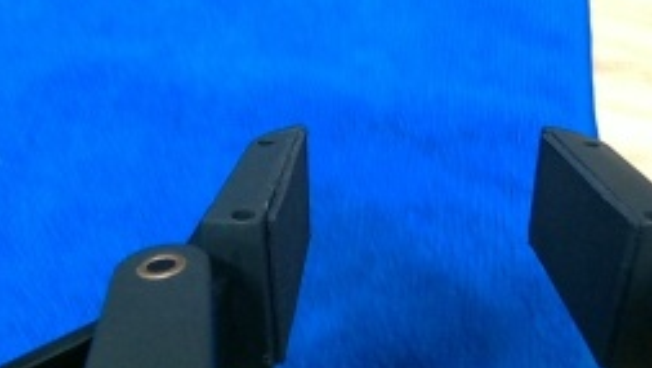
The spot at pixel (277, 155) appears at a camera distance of 9.6 cm.
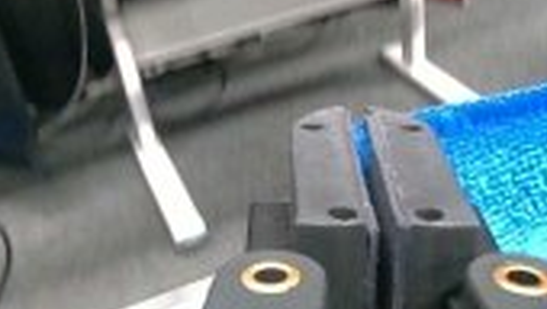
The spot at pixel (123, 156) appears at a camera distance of 174.7 cm.
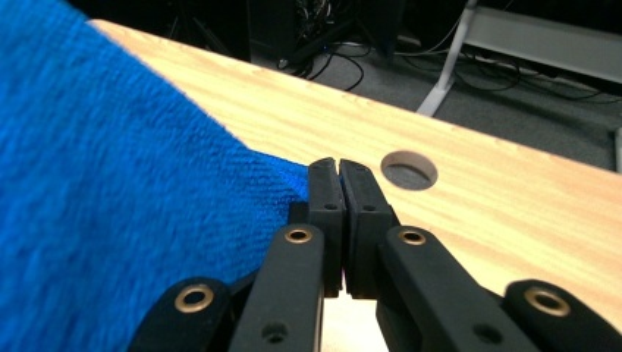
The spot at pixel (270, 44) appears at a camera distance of 152.3 cm.
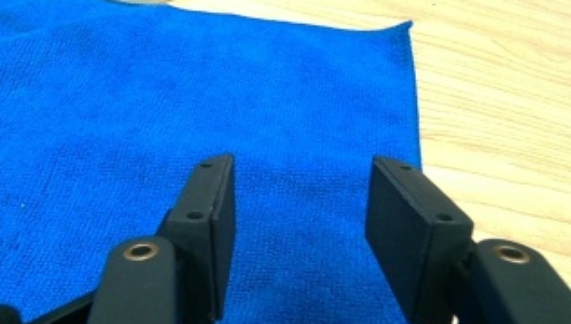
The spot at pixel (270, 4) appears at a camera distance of 24.9 cm.
